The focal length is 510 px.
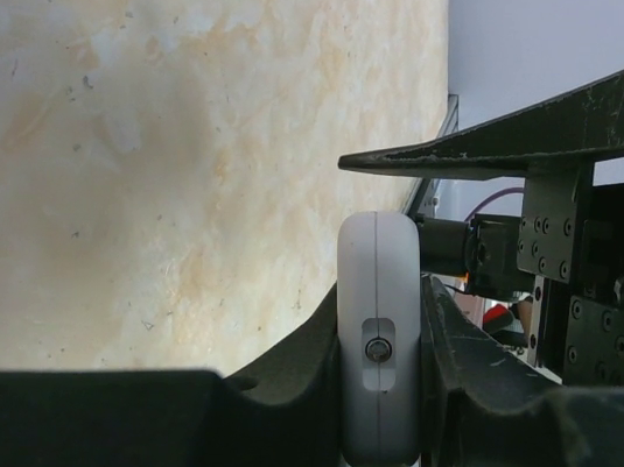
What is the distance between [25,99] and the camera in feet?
0.467

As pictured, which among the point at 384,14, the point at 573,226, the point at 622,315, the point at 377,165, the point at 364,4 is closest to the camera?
the point at 622,315

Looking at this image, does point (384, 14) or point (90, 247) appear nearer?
point (90, 247)

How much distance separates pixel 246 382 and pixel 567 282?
12.6cm

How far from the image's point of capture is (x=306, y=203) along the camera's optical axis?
12.22 inches

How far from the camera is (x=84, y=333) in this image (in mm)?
172

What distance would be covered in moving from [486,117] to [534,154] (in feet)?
2.207

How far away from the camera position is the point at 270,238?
0.902 feet

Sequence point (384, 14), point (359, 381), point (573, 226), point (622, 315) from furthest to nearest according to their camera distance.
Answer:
point (384, 14) → point (573, 226) → point (622, 315) → point (359, 381)

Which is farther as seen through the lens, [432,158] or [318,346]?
[432,158]

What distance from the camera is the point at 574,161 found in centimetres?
14.6

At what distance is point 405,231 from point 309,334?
0.029 metres

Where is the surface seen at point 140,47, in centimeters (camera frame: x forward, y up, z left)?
(17.5, 6.2, 5.6)

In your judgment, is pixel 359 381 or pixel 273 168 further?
pixel 273 168

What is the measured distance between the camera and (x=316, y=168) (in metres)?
0.318

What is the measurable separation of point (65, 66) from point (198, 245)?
8.8 centimetres

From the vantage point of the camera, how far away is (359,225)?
10.3 centimetres

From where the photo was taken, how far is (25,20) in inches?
5.48

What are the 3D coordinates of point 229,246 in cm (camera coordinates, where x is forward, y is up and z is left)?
(24.0, -0.6, 3.7)

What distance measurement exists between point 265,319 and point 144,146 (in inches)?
5.09

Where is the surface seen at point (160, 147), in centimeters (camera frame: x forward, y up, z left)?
(19.0, 3.1, 5.3)

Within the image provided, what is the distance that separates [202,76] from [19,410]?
0.611 feet

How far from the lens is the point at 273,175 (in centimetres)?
26.9
